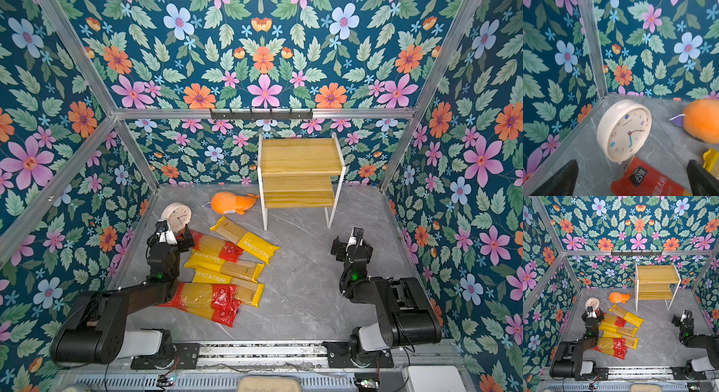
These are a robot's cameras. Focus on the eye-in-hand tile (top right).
1. Which is closer to the hand's fingertips, the orange plush whale located at 714,122 or the cream clock located at 624,129? Return JSON.
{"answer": "cream clock"}
2. how far in front of the tool tip is the red-ended pack located at 646,185, along the approach
(in metres) Round it. Return JSON.
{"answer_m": 0.05}
3. Give the two-axis move, ignoring depth, that centers the gripper on the red-ended pack located at 646,185. (in metres) Round it. Return JSON. Use signs: + is left and up.
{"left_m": -0.02, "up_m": -0.12}
